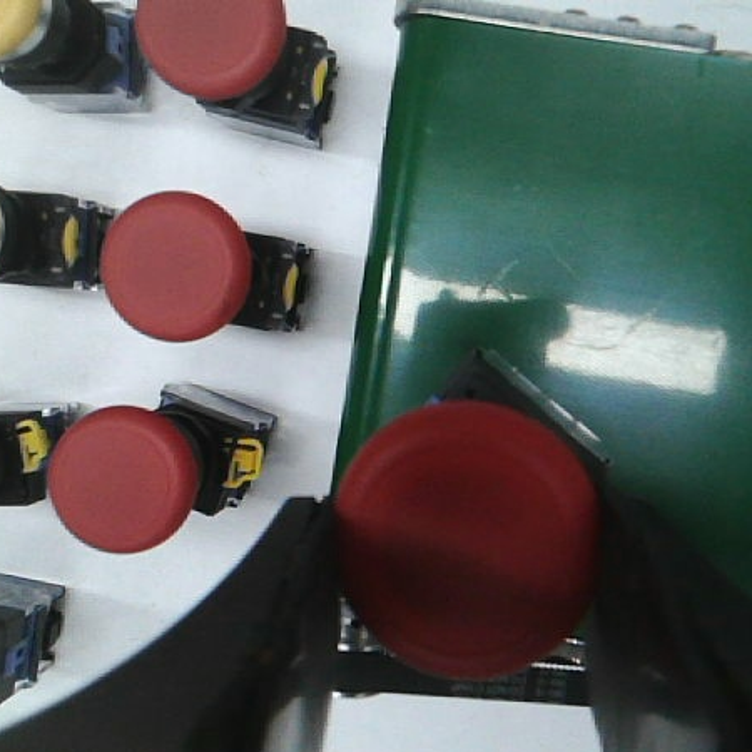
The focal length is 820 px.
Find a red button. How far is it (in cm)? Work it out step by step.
Pixel: (468, 517)
Edge pixels: (467, 401), (467, 677)
Size in the image = 677 - 401 = 276 px
Actual size ≈ 4.0 cm
Distance = focal length × actual size / size in the image = 820 × 4.0 / 276 = 11.9 cm
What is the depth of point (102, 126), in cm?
28.5
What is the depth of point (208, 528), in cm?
28.9
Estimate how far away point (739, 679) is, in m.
0.073
